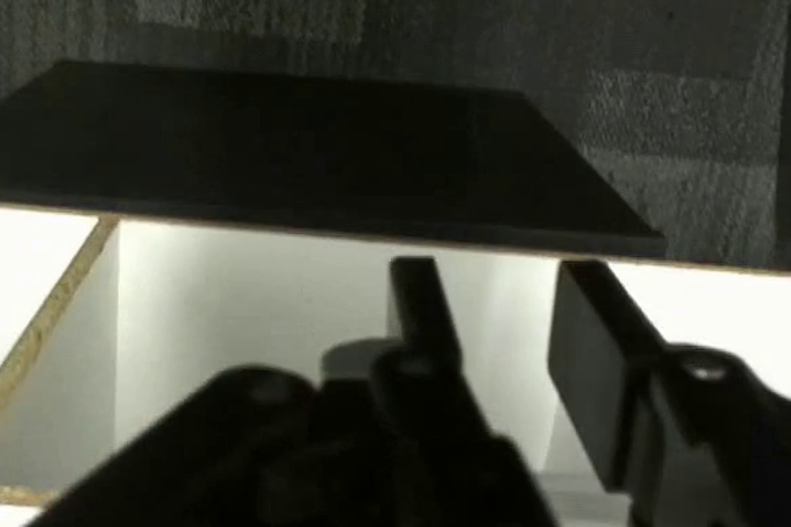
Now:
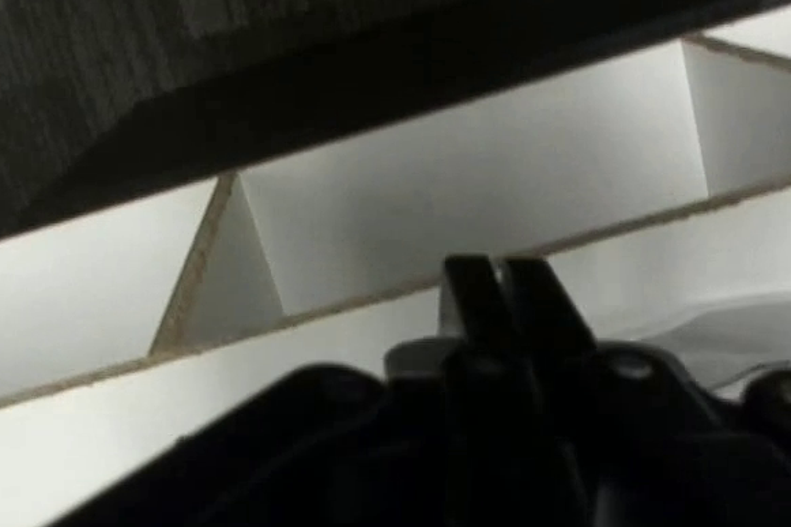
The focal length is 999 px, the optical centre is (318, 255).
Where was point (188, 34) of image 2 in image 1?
[135, 14]
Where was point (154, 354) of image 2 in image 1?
out of view
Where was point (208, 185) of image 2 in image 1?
[86, 225]
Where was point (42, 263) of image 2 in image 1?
out of view
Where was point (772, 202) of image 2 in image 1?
out of view
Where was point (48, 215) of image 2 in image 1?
out of view
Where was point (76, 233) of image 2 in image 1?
out of view
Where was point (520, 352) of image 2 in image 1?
on the gripper
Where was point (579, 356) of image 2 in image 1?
on the gripper
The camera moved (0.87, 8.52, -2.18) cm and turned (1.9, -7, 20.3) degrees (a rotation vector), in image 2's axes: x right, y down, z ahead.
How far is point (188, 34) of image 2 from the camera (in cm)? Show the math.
In image 1: (135, 14)
Lens distortion: small
With the camera's turn undone = (135, 14) rotated by (-1.9, 7, -20.3) degrees = (193, 108)
Shift in y = 108 − 34 = 74 px
Pixels from centre = 108 − 255 = -147 px
Depth = (focal length × move down − pixels from centre × move ahead) / shift = (999 × 8.52 − (-147) × (-2.18)) / 74 = (8511.48 − 320.46) / 74 = 8191.02 / 74 = 110.7 cm
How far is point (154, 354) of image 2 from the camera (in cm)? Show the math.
In image 1: out of view, so can't triangulate
Depth by eye ≈ 36.6 cm
